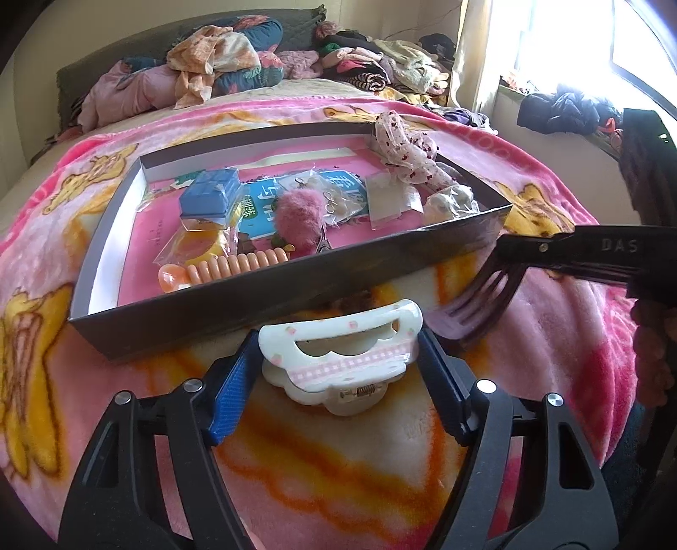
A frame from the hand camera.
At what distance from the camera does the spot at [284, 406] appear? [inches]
Approximately 4.1 inches
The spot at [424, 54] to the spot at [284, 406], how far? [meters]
Approximately 2.025 meters
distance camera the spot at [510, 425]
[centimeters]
Approximately 5.1 centimeters
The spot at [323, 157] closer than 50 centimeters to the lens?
Yes
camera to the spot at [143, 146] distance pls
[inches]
Approximately 13.1 inches
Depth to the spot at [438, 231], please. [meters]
Approximately 0.138 meters
